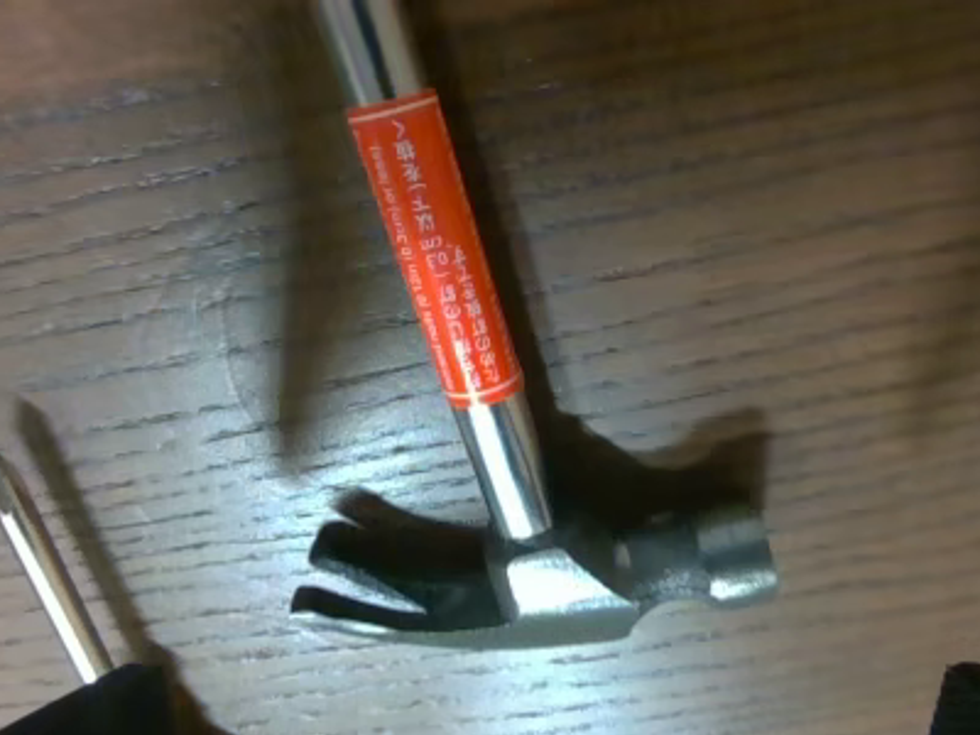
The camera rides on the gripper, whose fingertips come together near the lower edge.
Please give the three-axis offset from the jaws to the hammer. Write numbers in words.
=> right: two millimetres, up: nine millimetres, forward: seventeen millimetres
